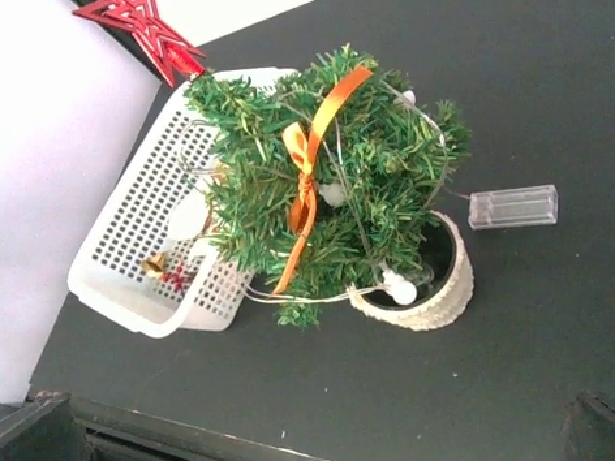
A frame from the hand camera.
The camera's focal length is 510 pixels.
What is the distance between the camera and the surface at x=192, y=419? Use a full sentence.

The camera is separated from the surface at x=192, y=419 by 0.58 m.

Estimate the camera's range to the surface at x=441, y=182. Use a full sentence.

The z-distance from the camera to the surface at x=441, y=182 is 0.31 m.

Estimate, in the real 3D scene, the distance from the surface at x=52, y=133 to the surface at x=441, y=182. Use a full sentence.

The direct distance between the surface at x=52, y=133 and the surface at x=441, y=182 works out to 0.84 m.

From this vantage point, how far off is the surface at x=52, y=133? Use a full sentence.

From the viewpoint of this photo, the surface at x=52, y=133 is 0.93 m away.

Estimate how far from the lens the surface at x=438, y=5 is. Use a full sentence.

The distance between the lens and the surface at x=438, y=5 is 0.68 m.

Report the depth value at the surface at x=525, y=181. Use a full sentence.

Seen from the camera, the surface at x=525, y=181 lies at a depth of 0.49 m.

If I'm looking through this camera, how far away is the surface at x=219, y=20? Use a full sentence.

The surface at x=219, y=20 lies at roughly 0.98 m from the camera.

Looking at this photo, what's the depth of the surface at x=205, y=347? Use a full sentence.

The camera's distance to the surface at x=205, y=347 comes out to 0.62 m.

